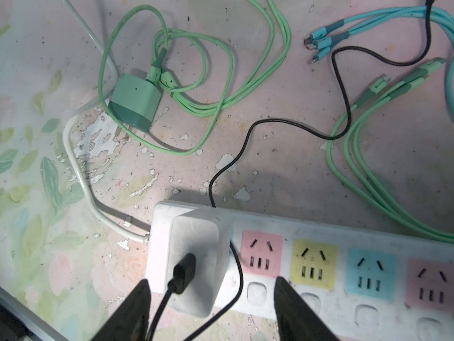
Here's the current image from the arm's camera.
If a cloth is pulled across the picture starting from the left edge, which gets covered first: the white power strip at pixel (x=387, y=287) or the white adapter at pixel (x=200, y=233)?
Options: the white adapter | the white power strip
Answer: the white adapter
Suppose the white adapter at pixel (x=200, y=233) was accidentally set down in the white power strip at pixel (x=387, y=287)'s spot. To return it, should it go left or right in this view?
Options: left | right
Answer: left
